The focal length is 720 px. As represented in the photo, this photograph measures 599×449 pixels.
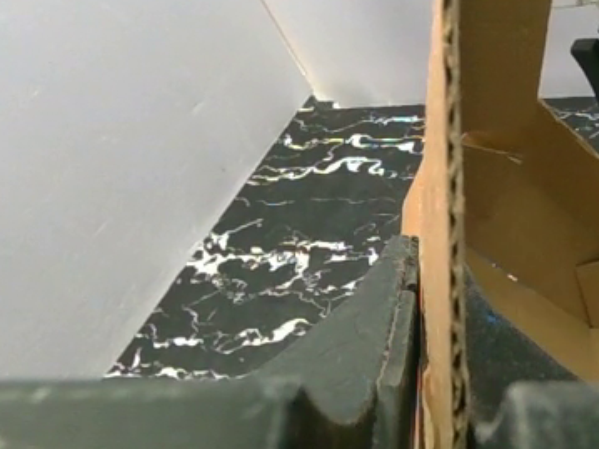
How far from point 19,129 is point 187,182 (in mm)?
190

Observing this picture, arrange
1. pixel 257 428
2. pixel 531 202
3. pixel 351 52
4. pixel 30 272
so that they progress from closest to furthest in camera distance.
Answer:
pixel 257 428 → pixel 531 202 → pixel 30 272 → pixel 351 52

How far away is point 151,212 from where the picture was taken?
2.567 ft

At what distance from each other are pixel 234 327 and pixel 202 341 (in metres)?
0.033

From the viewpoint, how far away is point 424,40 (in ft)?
2.613

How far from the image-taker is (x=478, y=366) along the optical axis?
81 mm

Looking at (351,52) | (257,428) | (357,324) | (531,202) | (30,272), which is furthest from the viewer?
(351,52)

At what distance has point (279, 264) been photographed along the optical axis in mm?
737

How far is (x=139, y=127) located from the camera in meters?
0.765

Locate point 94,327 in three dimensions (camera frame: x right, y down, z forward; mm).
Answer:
(-189, 96, 741)

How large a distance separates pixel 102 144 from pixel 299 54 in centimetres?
29.2

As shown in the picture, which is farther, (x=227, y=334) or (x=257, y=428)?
(x=227, y=334)

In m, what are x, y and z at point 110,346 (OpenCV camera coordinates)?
(-0.177, 0.116, 0.754)

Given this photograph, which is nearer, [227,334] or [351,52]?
[227,334]

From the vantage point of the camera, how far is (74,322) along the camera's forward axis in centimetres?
72.5

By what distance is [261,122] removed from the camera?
896 mm

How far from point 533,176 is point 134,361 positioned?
447 mm

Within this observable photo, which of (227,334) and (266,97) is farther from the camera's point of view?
(266,97)

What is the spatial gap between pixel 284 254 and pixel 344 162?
134 mm

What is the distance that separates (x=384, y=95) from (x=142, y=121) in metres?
0.288

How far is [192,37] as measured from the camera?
80.9 cm

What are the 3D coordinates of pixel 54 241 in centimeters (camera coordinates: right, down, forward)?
(-21.6, 1.3, 70.5)

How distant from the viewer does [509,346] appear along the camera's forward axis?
3.41 inches
